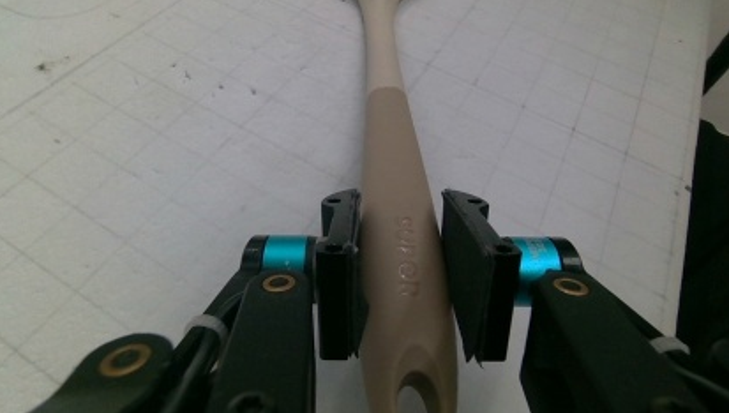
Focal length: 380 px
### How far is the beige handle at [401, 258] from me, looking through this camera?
87 millimeters.

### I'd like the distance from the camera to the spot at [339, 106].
164 millimeters.

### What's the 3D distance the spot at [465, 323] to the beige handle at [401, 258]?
19 millimeters.

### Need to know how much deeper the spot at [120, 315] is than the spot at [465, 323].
36 millimeters.

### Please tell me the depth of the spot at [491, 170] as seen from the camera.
154 millimeters.

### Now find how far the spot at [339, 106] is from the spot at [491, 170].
69 millimeters.

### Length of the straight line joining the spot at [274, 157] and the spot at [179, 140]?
38 millimeters.

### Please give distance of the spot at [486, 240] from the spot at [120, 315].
109 millimeters.

